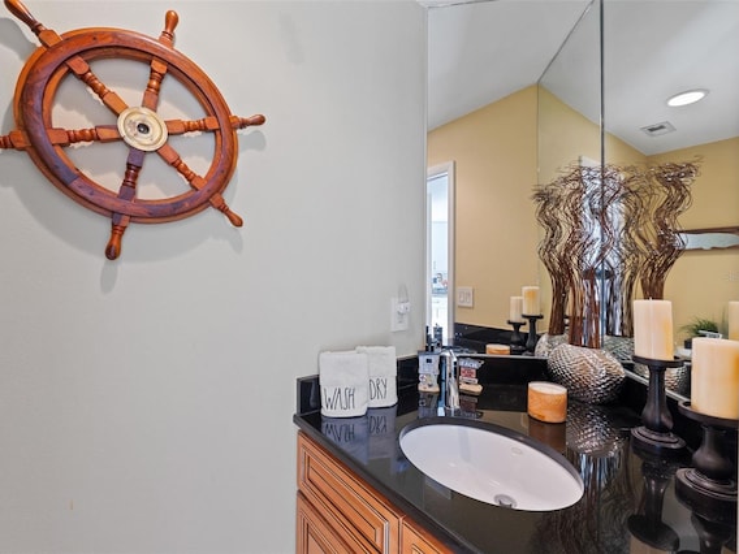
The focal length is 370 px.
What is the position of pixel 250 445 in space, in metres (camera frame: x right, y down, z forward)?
(-0.35, 0.49, 1.05)

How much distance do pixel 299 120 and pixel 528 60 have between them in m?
0.96

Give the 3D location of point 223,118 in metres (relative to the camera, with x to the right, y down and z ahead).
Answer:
(-0.40, -0.43, 0.98)

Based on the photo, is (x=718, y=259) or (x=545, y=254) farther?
(x=545, y=254)

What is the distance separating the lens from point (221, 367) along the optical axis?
1.01 m

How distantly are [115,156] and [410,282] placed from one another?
3.33 feet

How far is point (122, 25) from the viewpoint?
2.84 ft

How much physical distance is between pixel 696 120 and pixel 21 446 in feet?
5.85

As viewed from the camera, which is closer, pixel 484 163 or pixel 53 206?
pixel 53 206

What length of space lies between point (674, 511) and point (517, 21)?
1.59 metres

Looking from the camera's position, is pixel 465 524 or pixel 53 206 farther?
pixel 53 206

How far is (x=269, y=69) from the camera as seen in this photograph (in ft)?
3.56

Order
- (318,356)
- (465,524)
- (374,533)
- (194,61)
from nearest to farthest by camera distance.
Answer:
(465,524), (374,533), (194,61), (318,356)

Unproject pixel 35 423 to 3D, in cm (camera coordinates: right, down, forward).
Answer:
(-74, 32, 78)

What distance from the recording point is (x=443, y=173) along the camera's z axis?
1.49 meters

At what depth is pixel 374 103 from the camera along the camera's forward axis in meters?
1.33

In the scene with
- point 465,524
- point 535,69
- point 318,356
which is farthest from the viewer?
point 535,69

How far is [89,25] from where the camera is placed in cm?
83

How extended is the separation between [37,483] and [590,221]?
1.67m

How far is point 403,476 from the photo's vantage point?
0.80m

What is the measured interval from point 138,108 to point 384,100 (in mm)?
819

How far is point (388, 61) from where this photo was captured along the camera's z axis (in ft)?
4.50

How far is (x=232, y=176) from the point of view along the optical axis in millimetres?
1018
